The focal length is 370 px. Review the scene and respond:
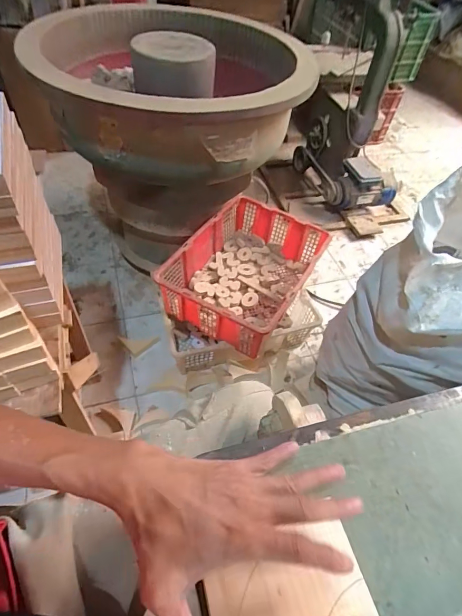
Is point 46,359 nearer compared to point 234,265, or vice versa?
point 46,359

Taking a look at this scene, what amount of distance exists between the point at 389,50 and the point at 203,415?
138.3cm

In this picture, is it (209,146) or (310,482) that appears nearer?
(310,482)

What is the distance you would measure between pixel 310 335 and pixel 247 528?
3.509 feet

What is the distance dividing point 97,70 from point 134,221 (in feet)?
1.567

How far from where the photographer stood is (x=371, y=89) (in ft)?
4.498

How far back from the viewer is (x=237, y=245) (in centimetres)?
127.4

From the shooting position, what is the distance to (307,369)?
123.3 centimetres

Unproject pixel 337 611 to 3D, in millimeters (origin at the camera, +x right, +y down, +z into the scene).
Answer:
(80, 226, 272)

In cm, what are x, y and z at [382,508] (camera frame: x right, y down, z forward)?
(14.4, 19.1, 34.8)

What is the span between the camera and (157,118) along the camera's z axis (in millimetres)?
770

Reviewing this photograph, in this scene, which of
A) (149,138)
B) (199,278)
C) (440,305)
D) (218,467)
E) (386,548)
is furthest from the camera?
(199,278)

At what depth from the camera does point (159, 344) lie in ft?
4.043

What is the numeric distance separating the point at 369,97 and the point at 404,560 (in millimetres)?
1509

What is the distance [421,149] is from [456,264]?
1.985 metres

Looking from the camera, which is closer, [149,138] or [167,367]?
[149,138]

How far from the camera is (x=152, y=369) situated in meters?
1.190

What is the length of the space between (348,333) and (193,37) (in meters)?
0.975

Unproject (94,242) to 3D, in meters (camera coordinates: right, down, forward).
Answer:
(-0.577, -0.275, 1.542)

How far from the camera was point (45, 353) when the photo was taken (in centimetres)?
53.9

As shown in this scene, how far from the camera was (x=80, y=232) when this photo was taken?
1.568 metres

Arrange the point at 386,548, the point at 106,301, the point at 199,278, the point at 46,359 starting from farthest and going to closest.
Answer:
1. the point at 106,301
2. the point at 199,278
3. the point at 46,359
4. the point at 386,548

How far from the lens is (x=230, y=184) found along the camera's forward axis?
1.076 meters
